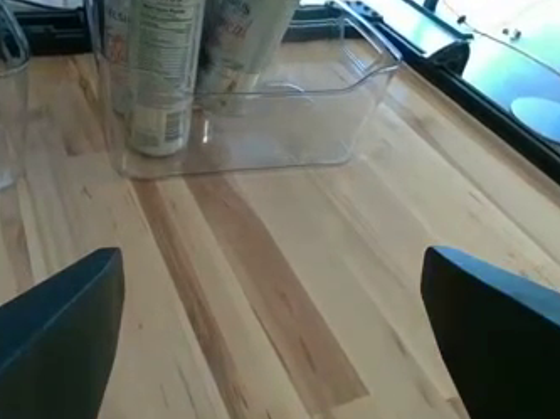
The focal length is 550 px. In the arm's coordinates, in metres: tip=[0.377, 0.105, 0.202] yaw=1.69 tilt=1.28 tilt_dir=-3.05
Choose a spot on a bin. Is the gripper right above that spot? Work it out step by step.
Bin: pixel (261, 137)
Where the gripper would land: below the picture
Gap right in the picture ≈ 0.039 m
Gap up in the picture ≈ 0.332 m
Picture right, in the arm's axes = (cos(yaw), sin(yaw)) = (cos(1.69), sin(1.69)) = (-0.119, 0.993)
Picture up, in the arm's axes = (-sin(yaw), cos(yaw)) = (-0.993, -0.119)
Move = gap right × picture right + gap up × picture up = 0.039 × (-0.119, 0.993) + 0.332 × (-0.993, -0.119) = (-0.334, -0.001) m
Target = tip + move = (0.377, 0.105) + (-0.334, -0.001) = (0.043, 0.104) m
Distance to move = √((-0.334)² + (-0.001)²) = 0.334 m
Lined up (within 0.02 m)? 0.334 ≥ 0.02, so no
